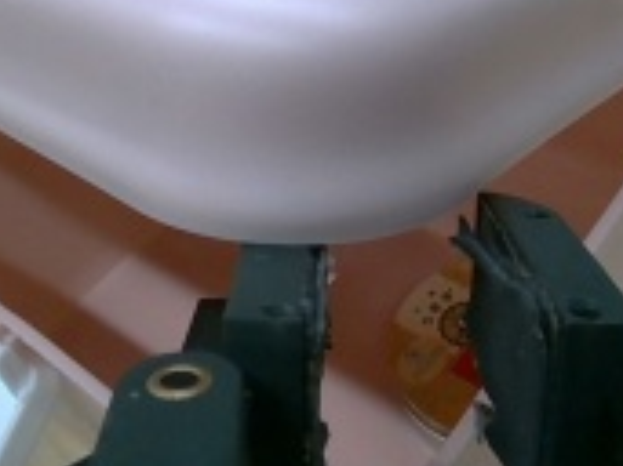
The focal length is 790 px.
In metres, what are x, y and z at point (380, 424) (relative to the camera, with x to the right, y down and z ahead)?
(0.024, 0.064, 0.270)

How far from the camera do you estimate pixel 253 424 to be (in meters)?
0.077

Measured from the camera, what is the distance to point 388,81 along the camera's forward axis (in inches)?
3.27

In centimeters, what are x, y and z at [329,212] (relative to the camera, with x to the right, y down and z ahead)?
(0.2, -0.2, 8.8)

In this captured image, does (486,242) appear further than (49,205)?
No

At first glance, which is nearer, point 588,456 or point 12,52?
point 588,456

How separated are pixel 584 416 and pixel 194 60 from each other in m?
0.053

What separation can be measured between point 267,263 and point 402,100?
2.3 cm

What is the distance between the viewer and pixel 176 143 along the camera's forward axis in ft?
0.278

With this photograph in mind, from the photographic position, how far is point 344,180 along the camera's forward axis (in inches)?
3.42

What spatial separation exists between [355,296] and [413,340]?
4.9cm

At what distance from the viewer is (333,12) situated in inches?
3.22

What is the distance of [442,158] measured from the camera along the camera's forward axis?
90 millimetres

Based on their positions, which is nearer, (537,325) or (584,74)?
(537,325)

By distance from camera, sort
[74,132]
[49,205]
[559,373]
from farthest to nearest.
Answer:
[49,205] → [74,132] → [559,373]

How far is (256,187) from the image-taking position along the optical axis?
0.282 feet

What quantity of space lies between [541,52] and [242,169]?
1.57 inches

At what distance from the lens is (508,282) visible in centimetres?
8.4

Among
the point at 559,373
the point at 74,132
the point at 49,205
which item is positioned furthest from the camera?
the point at 49,205

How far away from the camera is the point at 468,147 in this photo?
0.301ft

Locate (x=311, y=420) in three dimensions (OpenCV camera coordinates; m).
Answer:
(0.000, 0.018, 0.078)

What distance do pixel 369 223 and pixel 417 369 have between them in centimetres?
17.3
